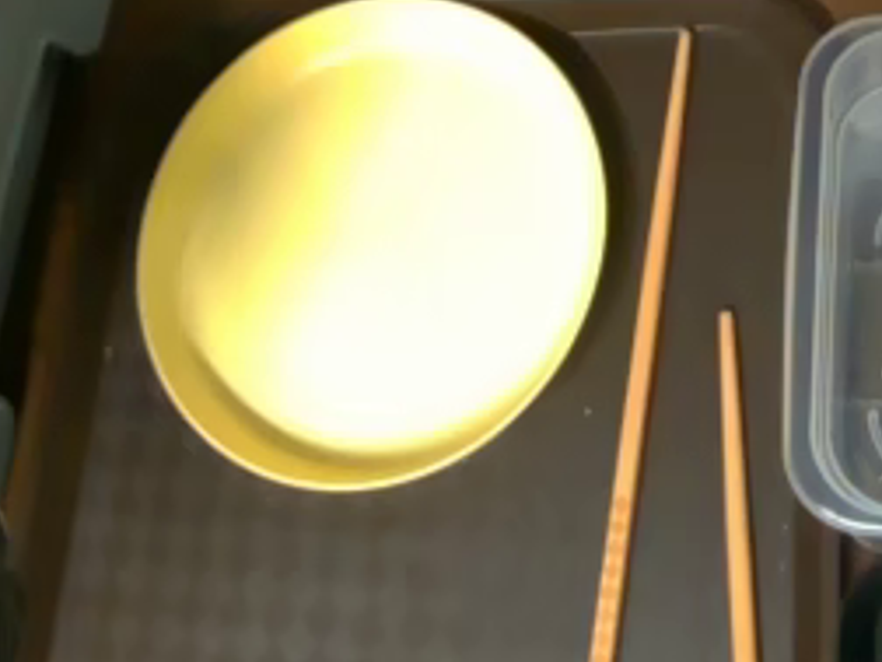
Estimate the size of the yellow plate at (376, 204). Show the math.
Physical span ≈ 18.5 cm
Edge pixels: (371, 1), (371, 485)
Span in the image = 485 - 1 = 484 px
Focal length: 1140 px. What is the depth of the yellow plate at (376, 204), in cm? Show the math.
Depth = focal length * physical span / span in the image = 1140 * 18.5 / 484 = 43.6 cm
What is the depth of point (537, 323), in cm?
40.3
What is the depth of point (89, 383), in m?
0.45
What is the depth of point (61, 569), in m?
0.43
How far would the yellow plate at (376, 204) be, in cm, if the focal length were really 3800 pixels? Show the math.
Depth = focal length * physical span / span in the image = 3800 * 18.5 / 484 = 145.2 cm
